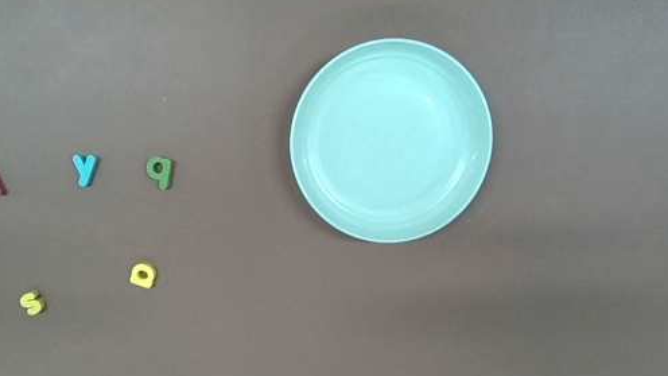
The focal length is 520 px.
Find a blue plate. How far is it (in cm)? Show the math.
Position in the image: (392, 126)
Opposite edges: (290, 140), (492, 140)
Size in pixels = 492 − 290 = 202 px
True size ≈ 19.8 cm
Distance from the camera = focal length × true size ÷ size in pixels = 520 × 19.8 ÷ 202 = 51.0 cm
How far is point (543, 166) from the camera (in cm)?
53.7
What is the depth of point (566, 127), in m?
0.529
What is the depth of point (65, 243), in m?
0.565
